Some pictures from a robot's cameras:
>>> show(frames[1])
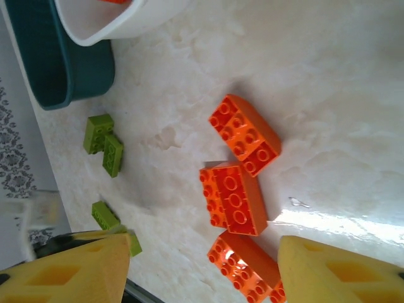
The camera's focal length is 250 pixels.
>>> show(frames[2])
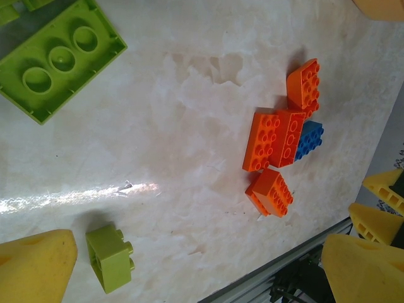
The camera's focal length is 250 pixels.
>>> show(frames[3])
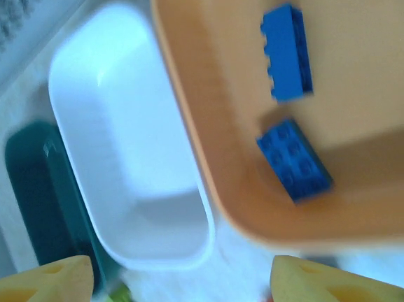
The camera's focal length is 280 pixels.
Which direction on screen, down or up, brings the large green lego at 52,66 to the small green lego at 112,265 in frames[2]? down
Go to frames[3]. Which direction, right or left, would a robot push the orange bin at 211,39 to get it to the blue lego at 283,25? right
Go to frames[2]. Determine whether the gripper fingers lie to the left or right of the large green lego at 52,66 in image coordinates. right
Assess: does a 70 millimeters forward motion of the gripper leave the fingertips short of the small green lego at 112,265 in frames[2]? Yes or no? no
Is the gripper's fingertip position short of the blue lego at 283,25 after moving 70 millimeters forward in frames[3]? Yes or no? yes
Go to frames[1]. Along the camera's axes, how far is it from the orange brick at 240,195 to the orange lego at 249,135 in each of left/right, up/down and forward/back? right: 3 millimeters, then up: 49 millimeters, then back: 21 millimeters
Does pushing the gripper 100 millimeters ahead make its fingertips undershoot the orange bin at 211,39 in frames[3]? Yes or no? yes
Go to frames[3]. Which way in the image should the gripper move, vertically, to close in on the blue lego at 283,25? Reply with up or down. up
